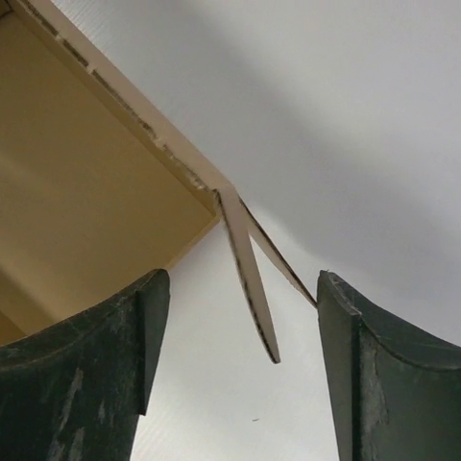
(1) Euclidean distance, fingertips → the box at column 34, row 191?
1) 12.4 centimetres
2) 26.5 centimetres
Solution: 2)
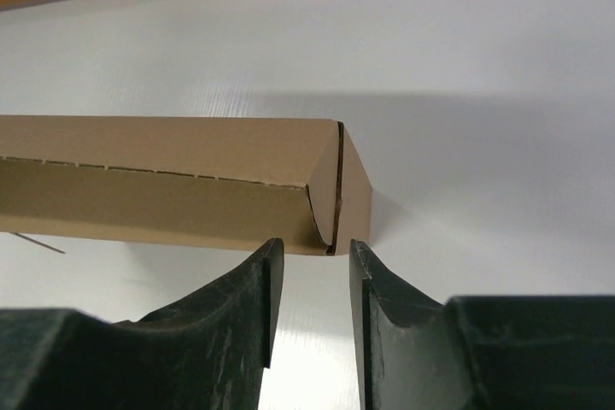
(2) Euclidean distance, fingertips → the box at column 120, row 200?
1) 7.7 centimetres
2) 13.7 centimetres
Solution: 2)
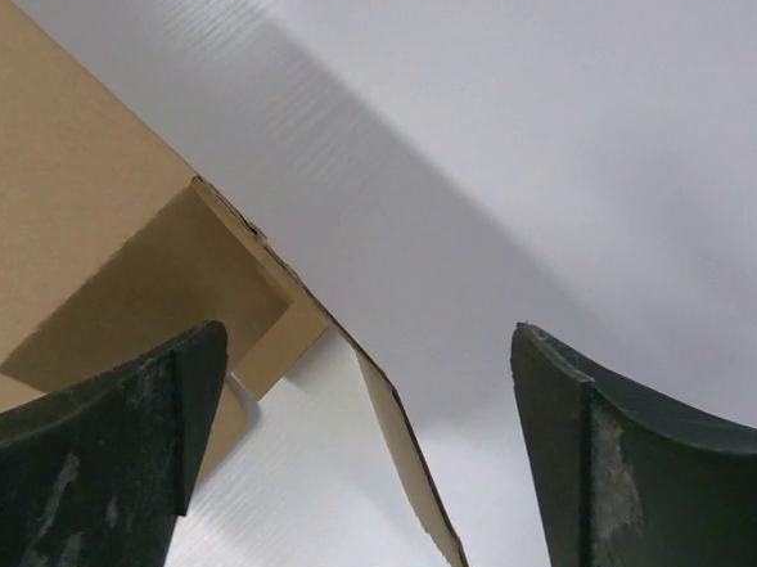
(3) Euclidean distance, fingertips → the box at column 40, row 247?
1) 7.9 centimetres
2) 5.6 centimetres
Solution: 1)
